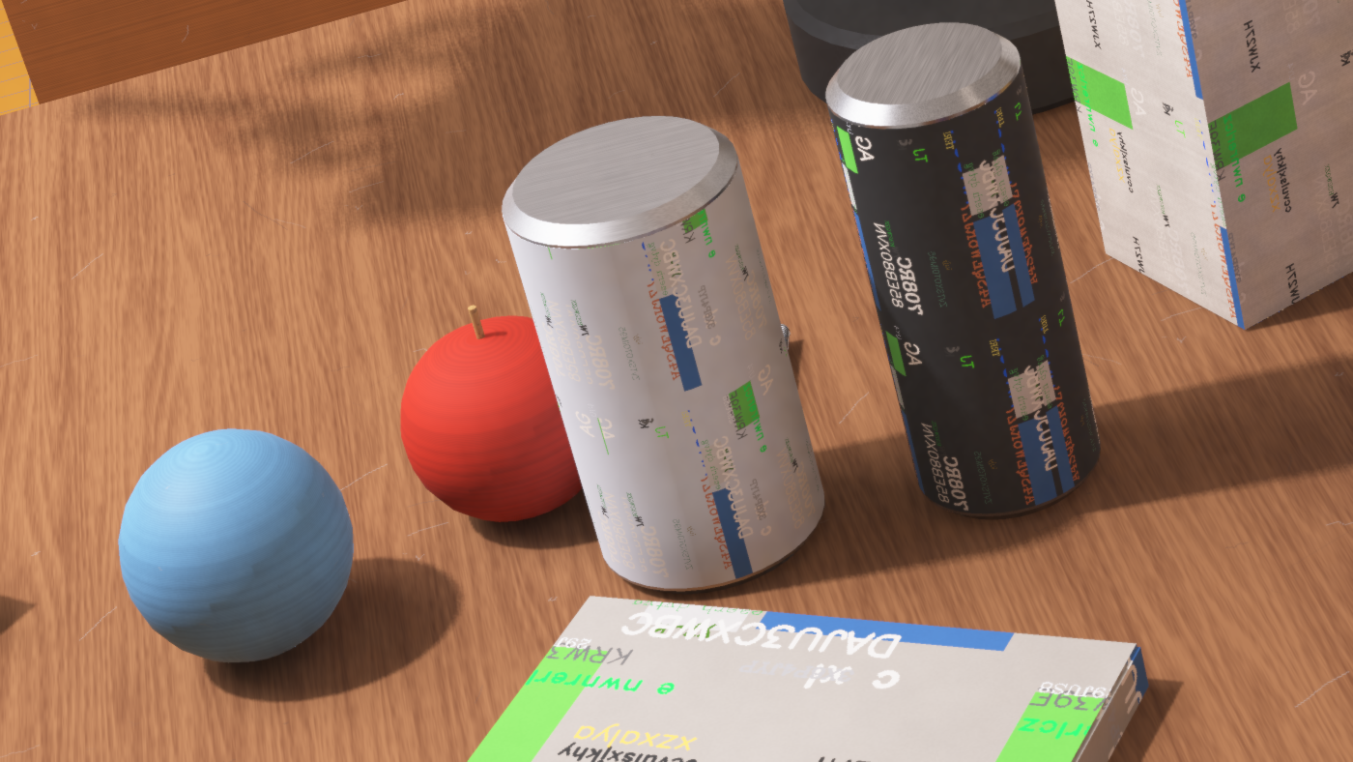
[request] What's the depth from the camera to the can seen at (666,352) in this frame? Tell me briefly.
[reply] I'd say 1001 mm.
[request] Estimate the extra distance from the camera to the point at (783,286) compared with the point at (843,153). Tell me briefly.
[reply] 186 mm behind.
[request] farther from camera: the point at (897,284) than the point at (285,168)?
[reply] No
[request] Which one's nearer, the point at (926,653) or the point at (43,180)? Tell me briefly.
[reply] I'd say the point at (926,653).
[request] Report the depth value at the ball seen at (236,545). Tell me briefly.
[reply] That's 1028 mm.
